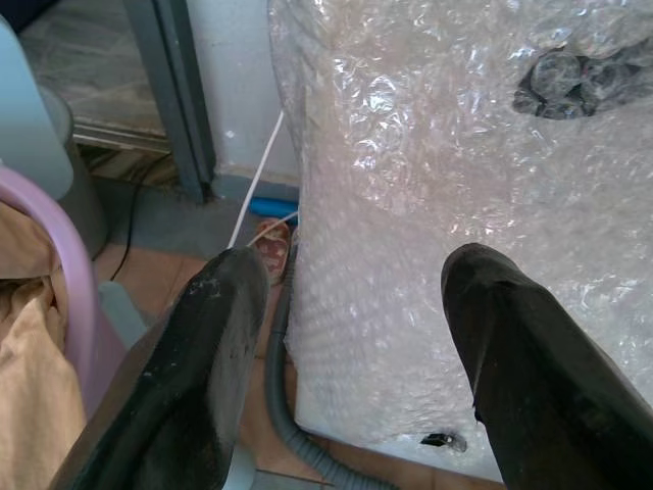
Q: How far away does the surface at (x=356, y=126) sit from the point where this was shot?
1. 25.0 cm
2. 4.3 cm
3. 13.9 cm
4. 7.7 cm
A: 3
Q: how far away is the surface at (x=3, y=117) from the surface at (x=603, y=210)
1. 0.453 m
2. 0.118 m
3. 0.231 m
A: 1
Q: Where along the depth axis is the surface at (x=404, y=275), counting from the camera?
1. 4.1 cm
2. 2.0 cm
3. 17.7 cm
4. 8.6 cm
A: 3
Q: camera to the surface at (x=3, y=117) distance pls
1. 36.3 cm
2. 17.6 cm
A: 1
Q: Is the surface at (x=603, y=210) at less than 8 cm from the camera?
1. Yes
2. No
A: 2
